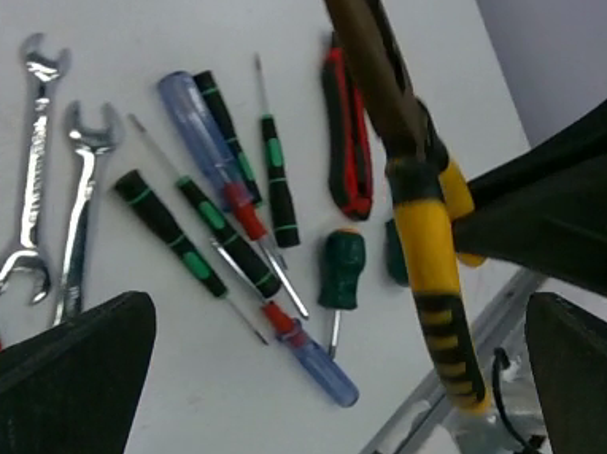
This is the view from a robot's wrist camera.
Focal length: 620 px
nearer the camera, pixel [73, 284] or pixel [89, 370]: pixel [89, 370]
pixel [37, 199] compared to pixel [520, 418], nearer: pixel [37, 199]
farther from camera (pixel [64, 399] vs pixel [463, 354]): pixel [463, 354]
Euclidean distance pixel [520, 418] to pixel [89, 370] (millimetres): 512
